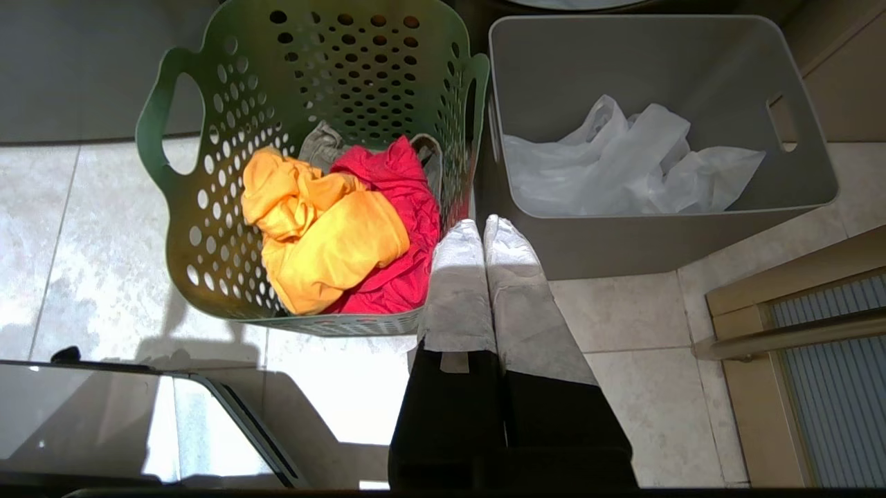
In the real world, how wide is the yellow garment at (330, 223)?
Close to 15.1 centimeters.
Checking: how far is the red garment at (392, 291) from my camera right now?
Looks like 56.9 centimeters.
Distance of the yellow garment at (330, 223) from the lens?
Its depth is about 54.9 centimeters.
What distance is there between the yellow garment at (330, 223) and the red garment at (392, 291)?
It's about 11.3 centimeters.
